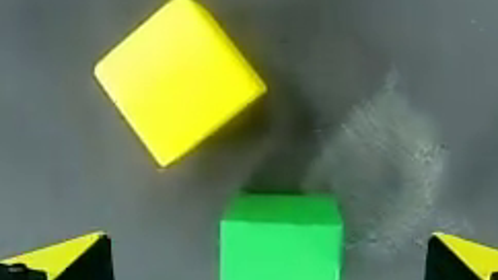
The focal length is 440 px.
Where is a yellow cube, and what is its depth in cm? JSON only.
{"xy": [178, 77], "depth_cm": 9.8}
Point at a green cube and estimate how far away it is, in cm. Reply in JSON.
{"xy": [282, 241], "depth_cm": 9.5}
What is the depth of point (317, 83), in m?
0.124
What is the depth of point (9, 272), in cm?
6.9
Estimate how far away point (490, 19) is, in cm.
12.1
